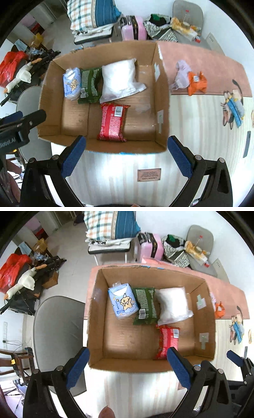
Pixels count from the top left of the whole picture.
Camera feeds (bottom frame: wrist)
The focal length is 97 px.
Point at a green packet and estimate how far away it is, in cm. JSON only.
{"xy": [145, 306], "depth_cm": 27.7}
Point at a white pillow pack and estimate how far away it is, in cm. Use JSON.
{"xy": [173, 304], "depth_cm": 26.8}
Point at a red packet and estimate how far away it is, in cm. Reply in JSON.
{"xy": [167, 341], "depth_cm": 26.4}
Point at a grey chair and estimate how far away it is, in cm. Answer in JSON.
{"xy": [57, 335], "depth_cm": 25.8}
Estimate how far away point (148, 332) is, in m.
0.308
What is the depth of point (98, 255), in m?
1.259
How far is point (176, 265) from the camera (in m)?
0.792
